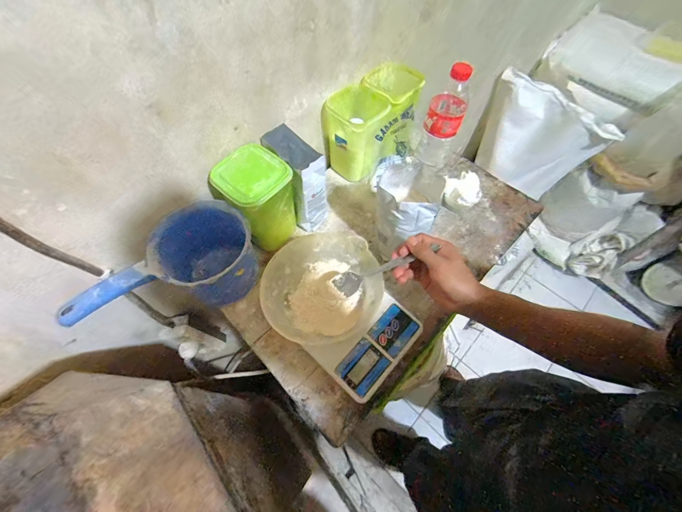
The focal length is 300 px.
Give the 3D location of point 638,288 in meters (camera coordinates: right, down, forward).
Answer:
(1.386, 0.153, 1.387)

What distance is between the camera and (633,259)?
1355 millimetres

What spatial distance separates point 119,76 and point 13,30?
0.073 m

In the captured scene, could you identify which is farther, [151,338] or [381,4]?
[151,338]

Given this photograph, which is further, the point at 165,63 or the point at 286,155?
the point at 286,155

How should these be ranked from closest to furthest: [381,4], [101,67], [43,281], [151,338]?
[101,67]
[43,281]
[381,4]
[151,338]

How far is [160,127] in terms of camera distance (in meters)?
0.360

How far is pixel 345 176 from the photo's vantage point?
0.635m

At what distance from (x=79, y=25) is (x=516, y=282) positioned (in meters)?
1.732

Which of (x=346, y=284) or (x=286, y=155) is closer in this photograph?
(x=346, y=284)

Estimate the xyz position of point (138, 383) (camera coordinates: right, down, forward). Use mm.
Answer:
(-253, 159, 372)

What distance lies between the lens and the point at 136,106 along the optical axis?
1.082ft

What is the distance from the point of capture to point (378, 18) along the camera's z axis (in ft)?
1.671

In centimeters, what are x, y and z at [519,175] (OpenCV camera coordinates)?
(75.8, -34.1, 126.6)

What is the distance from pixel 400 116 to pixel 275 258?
34.4cm

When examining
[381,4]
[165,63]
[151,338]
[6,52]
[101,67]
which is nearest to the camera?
[6,52]

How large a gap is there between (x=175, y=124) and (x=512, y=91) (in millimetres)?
1095

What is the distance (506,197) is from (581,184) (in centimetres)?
102.8

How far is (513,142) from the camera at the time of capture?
3.835 ft

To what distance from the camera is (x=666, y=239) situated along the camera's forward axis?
50.53 inches

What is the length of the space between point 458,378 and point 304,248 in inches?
42.10

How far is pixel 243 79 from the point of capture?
1.308 feet

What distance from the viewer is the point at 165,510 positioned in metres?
0.287
